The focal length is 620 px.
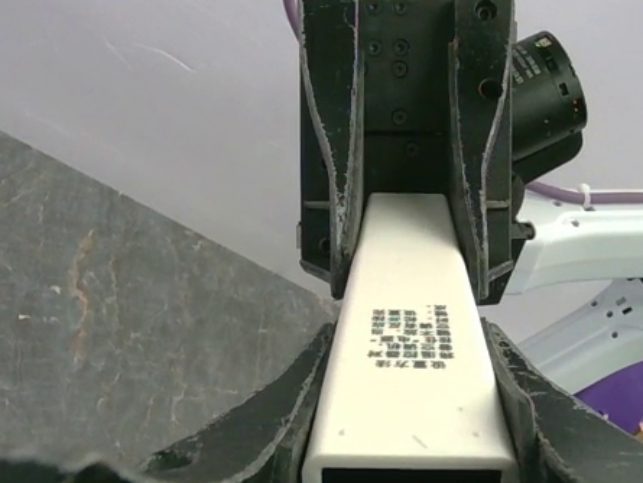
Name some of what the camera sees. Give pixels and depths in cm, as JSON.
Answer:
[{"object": "remote control", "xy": [413, 388], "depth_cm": 9.3}]

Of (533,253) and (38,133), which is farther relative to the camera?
(38,133)

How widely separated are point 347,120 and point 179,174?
0.644 metres

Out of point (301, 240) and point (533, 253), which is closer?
point (301, 240)

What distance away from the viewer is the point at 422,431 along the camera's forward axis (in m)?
0.082

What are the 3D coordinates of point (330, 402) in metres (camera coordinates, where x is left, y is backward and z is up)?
(-0.002, -0.092, -0.024)

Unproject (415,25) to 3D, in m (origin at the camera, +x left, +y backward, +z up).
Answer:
(-0.036, -0.232, 0.081)

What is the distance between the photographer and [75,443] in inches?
20.98

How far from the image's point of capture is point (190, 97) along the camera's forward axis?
76.8 centimetres

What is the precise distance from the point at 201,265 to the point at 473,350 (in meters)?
0.680

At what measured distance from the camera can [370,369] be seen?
0.328 ft

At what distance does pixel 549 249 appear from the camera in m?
0.375

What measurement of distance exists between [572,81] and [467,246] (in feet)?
0.584

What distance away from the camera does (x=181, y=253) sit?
764 millimetres

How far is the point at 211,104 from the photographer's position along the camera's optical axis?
0.767m

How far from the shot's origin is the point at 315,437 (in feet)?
0.280

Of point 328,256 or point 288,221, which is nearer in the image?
point 328,256

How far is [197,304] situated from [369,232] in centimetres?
55.8
